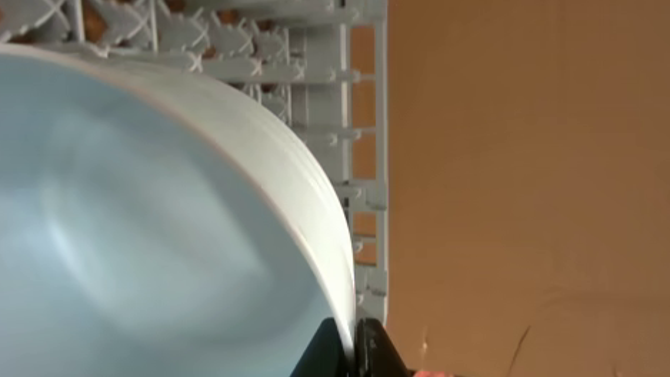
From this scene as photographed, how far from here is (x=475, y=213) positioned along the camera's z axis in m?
0.573

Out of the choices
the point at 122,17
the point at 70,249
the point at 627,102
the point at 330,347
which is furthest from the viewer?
the point at 627,102

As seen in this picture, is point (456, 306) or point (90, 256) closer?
point (90, 256)

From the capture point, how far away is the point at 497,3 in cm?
51.1

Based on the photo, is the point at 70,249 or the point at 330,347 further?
the point at 70,249

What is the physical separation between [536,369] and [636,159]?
0.287 m

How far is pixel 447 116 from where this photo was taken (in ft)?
1.834

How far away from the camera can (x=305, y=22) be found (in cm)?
43.0

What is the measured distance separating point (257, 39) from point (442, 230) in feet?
1.106

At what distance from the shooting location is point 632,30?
1.541 feet

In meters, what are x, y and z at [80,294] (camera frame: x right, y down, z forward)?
(-0.081, 0.034, 0.152)

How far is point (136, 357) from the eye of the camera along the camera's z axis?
0.157 metres

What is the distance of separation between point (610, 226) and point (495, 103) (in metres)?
0.192

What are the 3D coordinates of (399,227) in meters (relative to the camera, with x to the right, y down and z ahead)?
(0.085, 0.051, 0.613)

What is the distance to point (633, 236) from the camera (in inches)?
20.19

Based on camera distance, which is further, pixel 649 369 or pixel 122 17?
pixel 649 369

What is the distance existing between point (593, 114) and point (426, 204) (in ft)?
0.718

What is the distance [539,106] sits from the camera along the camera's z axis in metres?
0.519

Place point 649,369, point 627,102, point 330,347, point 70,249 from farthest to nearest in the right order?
point 649,369 → point 627,102 → point 70,249 → point 330,347

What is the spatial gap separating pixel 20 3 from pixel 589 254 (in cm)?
57.1

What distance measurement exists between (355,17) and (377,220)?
206 mm

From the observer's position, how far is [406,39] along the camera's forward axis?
1.827 ft

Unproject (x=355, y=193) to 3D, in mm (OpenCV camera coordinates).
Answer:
(21, 5, 484)
